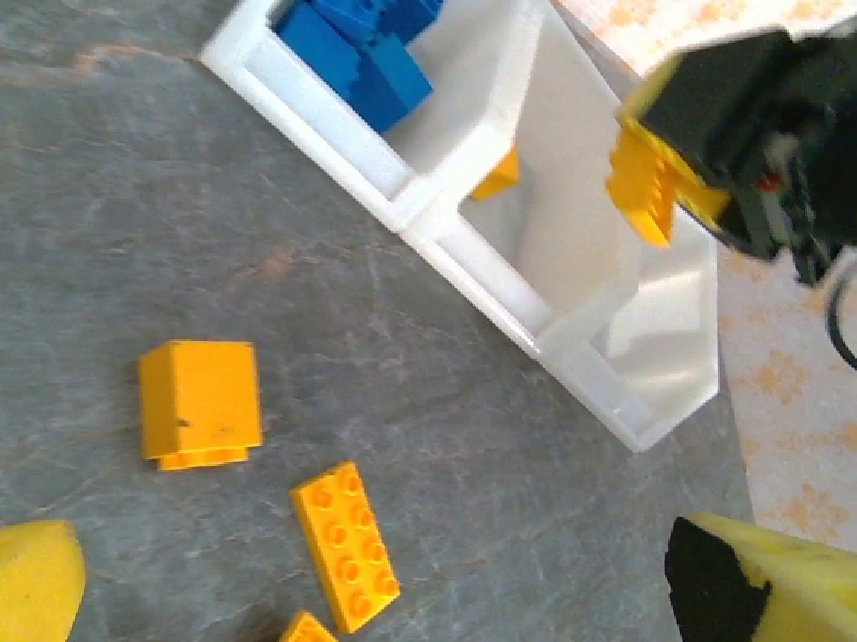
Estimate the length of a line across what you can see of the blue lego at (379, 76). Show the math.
Physical size ≈ 3.7 cm
Edges: (361, 56), (409, 111)
Apparent size = √((409 - 361)² + (111 - 56)²) = 73 px
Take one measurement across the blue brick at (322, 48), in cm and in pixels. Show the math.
Physical size ≈ 4.3 cm
Edges: (288, 15), (355, 80)
Apparent size = √((355 - 288)² + (80 - 15)²) = 93 px
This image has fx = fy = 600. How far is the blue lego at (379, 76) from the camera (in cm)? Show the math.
Distance = focal length · physical size / apparent size = 600 · 3.7 / 73 = 30.4 cm
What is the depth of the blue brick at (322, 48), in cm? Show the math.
Distance = focal length · physical size / apparent size = 600 · 4.3 / 93 = 27.7 cm
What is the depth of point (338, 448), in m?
0.28
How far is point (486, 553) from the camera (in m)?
0.32
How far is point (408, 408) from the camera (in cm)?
31.3
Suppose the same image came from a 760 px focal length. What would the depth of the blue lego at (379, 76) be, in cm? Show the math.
Distance = focal length · physical size / apparent size = 760 · 3.7 / 73 = 38.5 cm
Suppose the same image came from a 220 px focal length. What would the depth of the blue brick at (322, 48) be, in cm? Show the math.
Distance = focal length · physical size / apparent size = 220 · 4.3 / 93 = 10.2 cm
